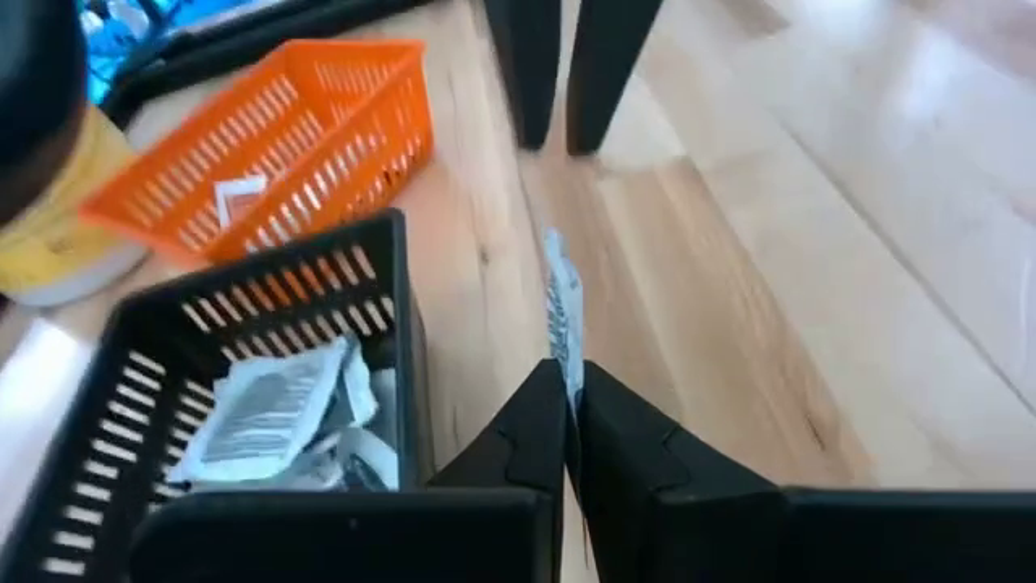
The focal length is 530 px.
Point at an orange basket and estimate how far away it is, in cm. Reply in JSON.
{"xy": [332, 86], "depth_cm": 31.7}
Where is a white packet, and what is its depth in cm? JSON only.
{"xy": [261, 426], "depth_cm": 18.5}
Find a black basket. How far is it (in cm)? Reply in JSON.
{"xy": [271, 305], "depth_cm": 20.1}
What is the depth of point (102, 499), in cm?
15.9
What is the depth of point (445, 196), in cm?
27.5
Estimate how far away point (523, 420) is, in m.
0.077
